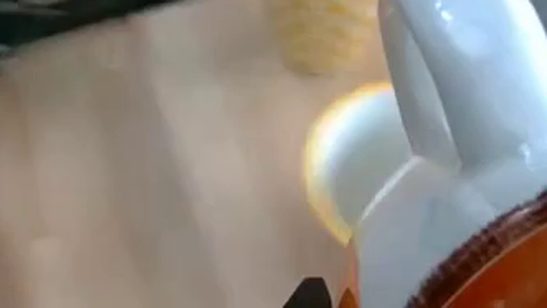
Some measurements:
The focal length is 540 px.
Query: Could you estimate how far the white handle at (465, 52) is from the camera, in meters?
Result: 0.077 m
Query: please estimate depth for pixel (263, 90)
Measure in meters.
Result: 0.390 m
Query: Between pixel (306, 20) and the white handle at (465, 52), what's the distance, in meters?
Result: 0.258 m
Query: nearer the camera? pixel (501, 244) or pixel (273, 186)
Result: pixel (501, 244)
Query: need distance pixel (498, 80) to pixel (263, 90)
Measure in meters.
Result: 0.318 m
